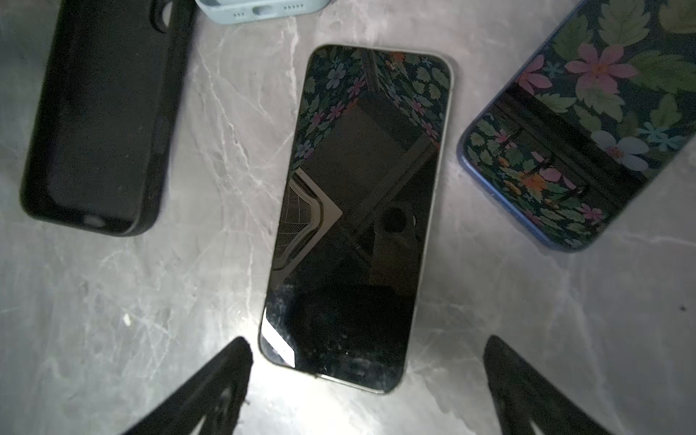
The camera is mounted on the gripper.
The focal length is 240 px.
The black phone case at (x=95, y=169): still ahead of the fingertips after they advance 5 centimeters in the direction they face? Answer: Yes.
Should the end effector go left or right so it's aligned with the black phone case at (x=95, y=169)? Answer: left
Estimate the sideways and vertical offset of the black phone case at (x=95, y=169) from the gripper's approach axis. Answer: Left by 14.4 centimeters / up by 4.7 centimeters.
